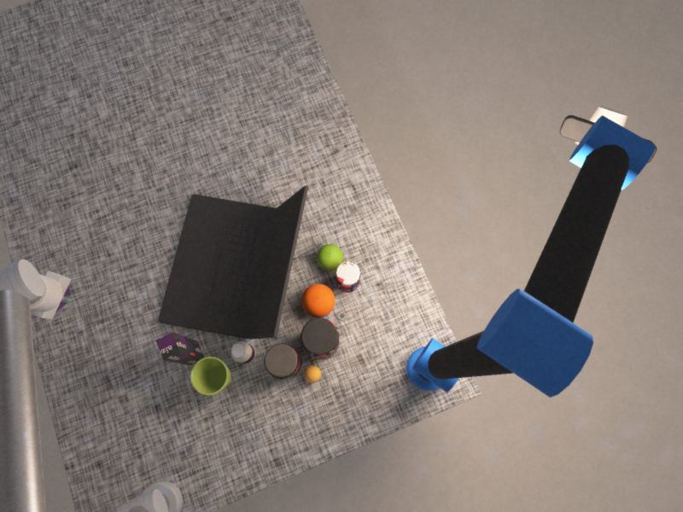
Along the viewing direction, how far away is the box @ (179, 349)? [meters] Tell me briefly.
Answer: 1.08 m or so.
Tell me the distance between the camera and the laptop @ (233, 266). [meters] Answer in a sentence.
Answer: I'd estimate 1.31 m.
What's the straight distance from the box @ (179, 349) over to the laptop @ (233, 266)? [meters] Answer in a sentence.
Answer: That's roughly 0.29 m.
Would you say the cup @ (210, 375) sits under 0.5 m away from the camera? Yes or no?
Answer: No.
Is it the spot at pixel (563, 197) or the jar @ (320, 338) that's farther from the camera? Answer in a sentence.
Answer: That would be the spot at pixel (563, 197).
